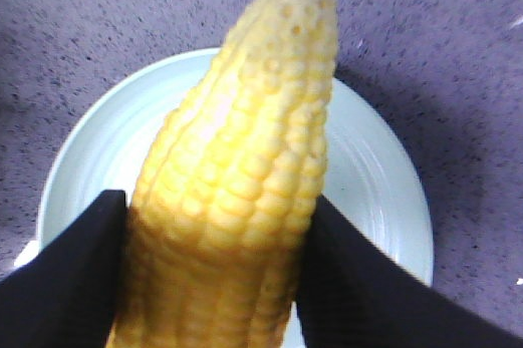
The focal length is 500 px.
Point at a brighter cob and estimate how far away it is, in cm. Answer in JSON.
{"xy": [229, 184], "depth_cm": 9.5}
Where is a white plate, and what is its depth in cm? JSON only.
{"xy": [371, 186], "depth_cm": 25.8}
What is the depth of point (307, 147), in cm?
9.6
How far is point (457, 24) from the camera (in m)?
0.283
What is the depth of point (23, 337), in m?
0.061
